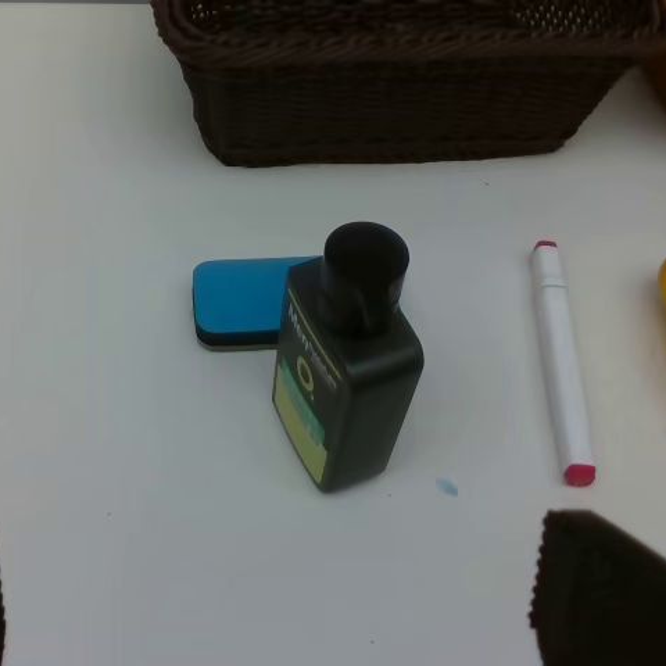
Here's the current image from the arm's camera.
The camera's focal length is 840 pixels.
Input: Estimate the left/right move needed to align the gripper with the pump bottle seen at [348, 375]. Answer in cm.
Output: right by 3.8
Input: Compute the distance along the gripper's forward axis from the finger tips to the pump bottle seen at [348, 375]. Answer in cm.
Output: 18.8
